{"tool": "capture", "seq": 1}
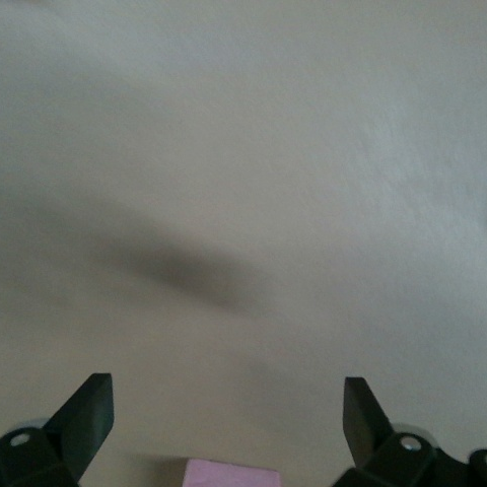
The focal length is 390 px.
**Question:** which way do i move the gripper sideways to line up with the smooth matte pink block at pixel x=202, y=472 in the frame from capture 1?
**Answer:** left

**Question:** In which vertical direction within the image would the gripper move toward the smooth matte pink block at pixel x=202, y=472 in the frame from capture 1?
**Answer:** down

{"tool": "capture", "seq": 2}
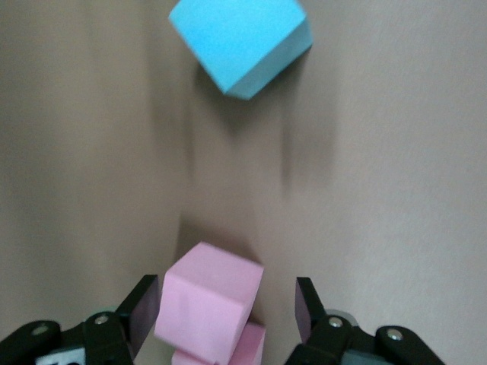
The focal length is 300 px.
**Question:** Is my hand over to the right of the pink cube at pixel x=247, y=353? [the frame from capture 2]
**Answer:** no

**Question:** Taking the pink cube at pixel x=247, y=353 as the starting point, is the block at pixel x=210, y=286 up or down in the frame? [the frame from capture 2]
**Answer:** up

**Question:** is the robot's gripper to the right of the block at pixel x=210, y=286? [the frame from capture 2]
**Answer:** yes

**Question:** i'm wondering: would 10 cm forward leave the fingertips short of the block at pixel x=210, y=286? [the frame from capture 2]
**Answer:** no

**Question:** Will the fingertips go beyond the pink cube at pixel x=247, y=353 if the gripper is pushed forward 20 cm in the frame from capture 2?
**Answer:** yes

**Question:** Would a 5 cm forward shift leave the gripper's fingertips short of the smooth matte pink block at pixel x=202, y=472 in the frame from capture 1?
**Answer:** yes

